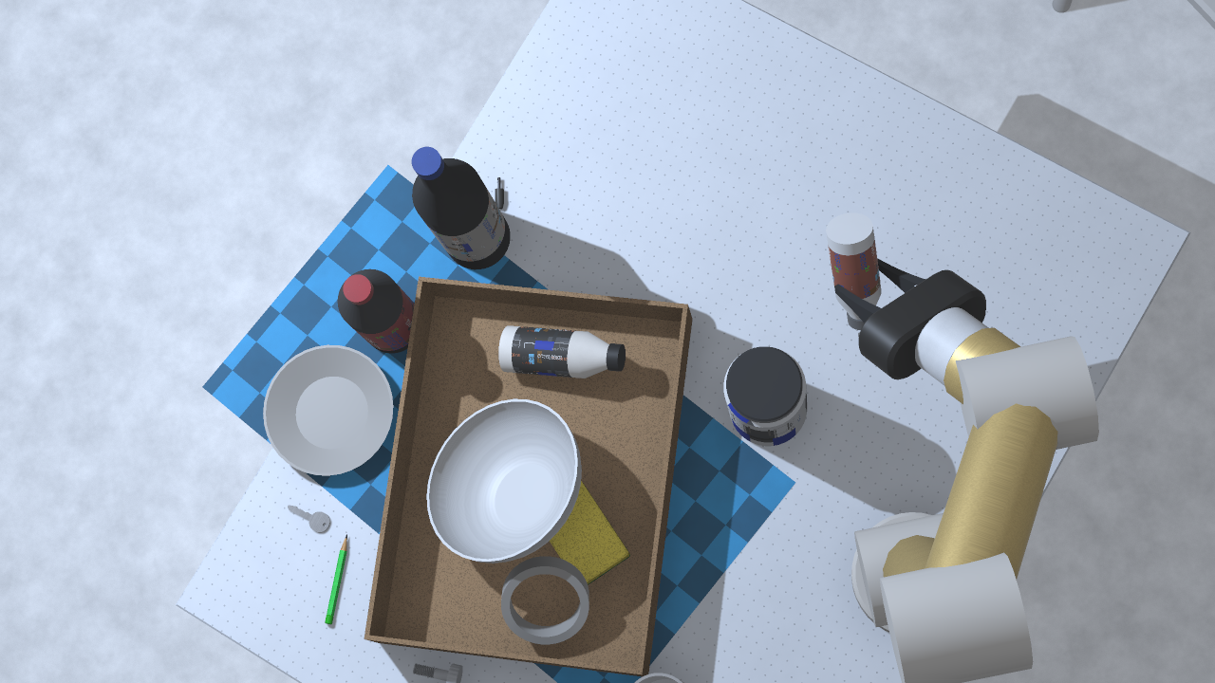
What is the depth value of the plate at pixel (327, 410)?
Approximately 2.26 m.
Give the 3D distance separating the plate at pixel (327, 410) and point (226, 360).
Approximately 0.14 m.
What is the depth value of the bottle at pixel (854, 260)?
Approximately 1.97 m.
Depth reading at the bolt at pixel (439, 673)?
Approximately 2.17 m.
